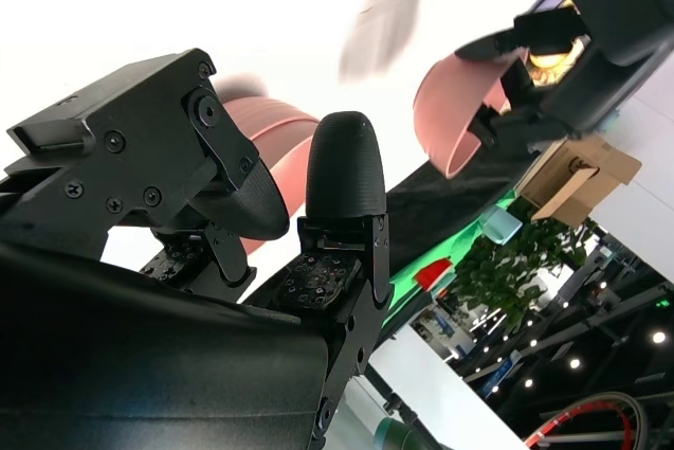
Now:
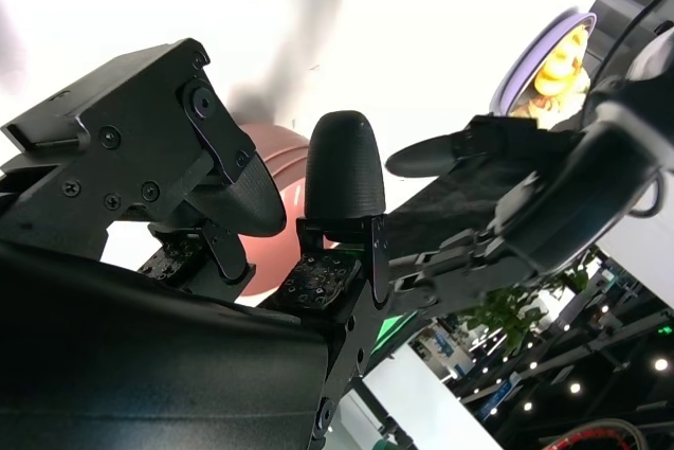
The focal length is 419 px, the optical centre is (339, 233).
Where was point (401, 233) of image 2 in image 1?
[400, 213]
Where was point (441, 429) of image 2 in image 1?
[445, 407]
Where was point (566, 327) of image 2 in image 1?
[565, 304]
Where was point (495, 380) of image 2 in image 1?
[496, 359]
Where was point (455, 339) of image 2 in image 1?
[456, 320]
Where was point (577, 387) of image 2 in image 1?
[576, 362]
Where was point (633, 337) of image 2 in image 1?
[631, 311]
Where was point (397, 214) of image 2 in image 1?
[394, 194]
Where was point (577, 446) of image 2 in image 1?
[577, 419]
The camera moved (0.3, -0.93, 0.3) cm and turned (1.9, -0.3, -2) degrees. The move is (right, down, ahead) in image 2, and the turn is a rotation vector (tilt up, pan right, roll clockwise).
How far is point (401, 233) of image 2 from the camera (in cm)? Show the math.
Same point in image 1: (400, 213)
Lens distortion: small
Corrected for the turn = (400, 213) rotated by (-1.9, 0.3, 2) degrees = (403, 229)
Parallax in y = 229 − 233 = -4 px, too small to triangulate
Depth by eye ≈ 96.7 cm
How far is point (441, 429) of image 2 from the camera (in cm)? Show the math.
Same point in image 1: (445, 407)
Lens distortion: small
Corrected for the turn = (445, 407) rotated by (-1.9, 0.3, 2) degrees = (442, 427)
Parallax in y = 427 − 429 = -2 px, too small to triangulate
Depth by eye ≈ 198.8 cm
